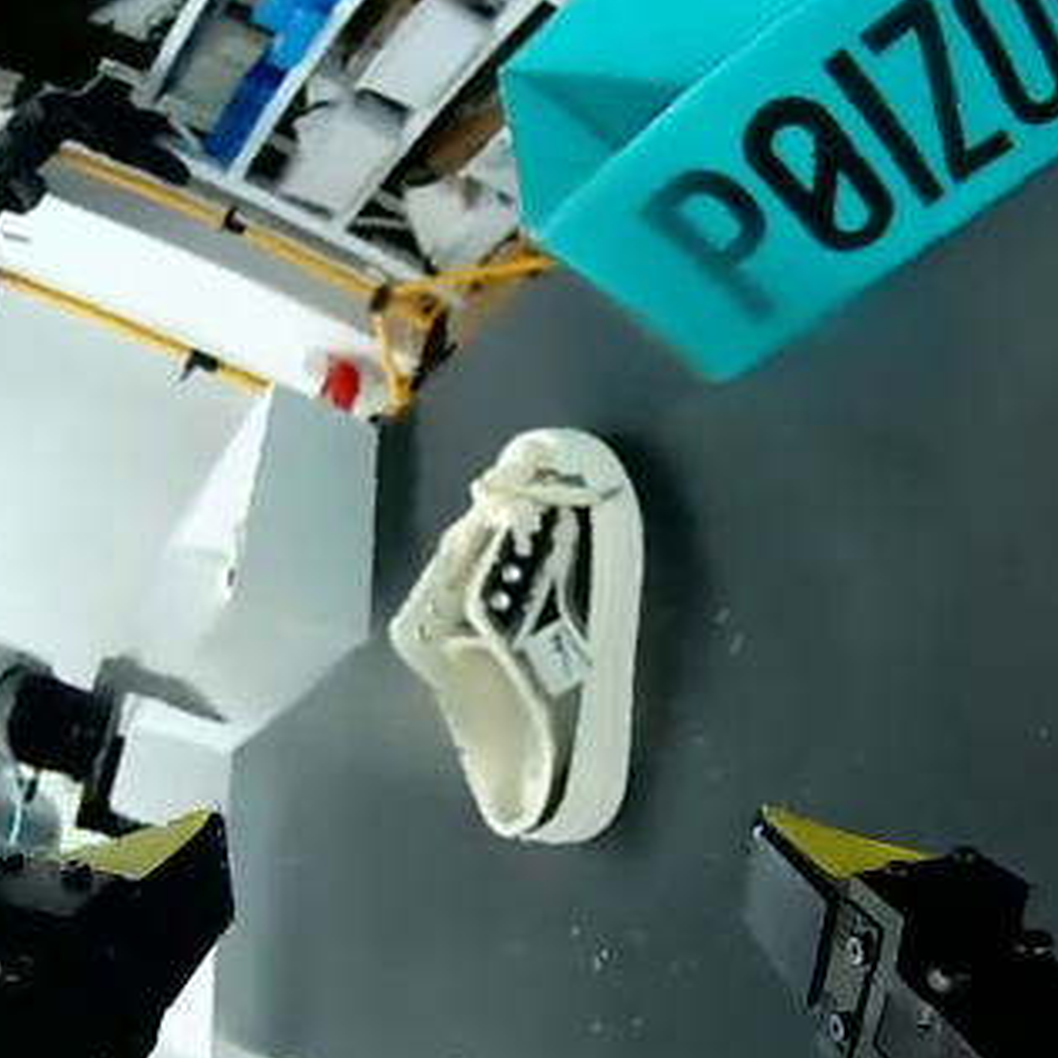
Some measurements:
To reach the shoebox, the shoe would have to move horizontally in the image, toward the right.
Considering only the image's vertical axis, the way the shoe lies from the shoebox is down.
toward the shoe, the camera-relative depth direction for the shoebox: farther
